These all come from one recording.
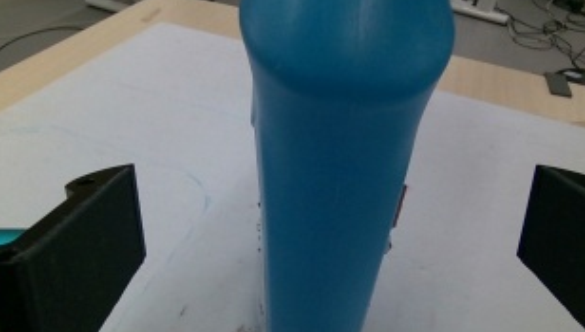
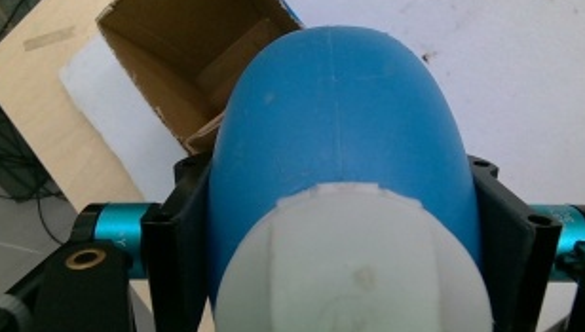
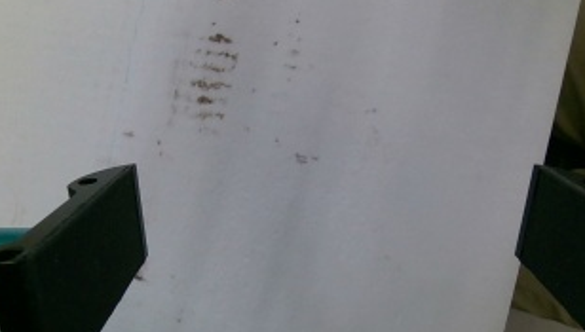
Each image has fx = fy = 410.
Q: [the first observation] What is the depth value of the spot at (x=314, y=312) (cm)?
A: 13.5 cm
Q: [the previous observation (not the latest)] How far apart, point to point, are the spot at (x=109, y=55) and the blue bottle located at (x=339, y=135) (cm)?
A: 43.0 cm
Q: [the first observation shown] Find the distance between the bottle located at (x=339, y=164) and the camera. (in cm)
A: 9.6 cm
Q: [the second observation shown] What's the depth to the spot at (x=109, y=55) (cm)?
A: 44.1 cm
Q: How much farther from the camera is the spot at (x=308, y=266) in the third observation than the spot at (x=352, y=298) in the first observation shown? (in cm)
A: 15.3 cm
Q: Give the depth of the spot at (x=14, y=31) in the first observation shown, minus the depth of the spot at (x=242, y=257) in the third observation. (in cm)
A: 147.9 cm
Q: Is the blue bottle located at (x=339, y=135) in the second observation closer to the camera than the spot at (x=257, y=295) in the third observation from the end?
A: yes
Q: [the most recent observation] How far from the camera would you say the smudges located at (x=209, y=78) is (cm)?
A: 29.5 cm
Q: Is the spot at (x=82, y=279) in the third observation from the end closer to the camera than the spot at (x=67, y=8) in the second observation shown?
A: yes
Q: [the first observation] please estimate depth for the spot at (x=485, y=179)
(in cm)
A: 29.1 cm
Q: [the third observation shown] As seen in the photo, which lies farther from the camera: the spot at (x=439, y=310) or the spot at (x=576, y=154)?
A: the spot at (x=576, y=154)
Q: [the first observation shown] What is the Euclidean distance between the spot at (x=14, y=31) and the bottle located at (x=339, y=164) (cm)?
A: 214.0 cm
